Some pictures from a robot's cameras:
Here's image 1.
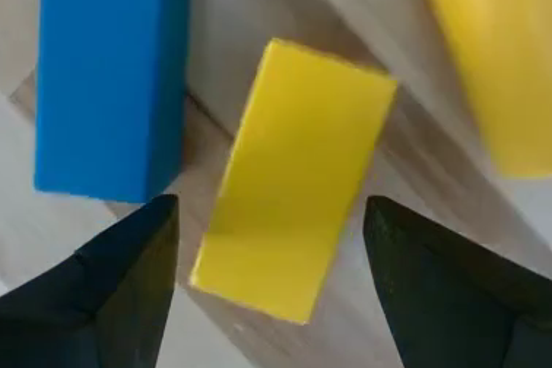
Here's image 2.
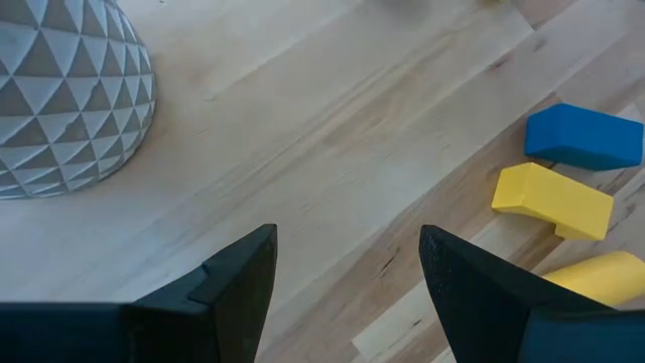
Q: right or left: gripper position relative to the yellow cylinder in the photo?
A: left
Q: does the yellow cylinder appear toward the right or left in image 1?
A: right
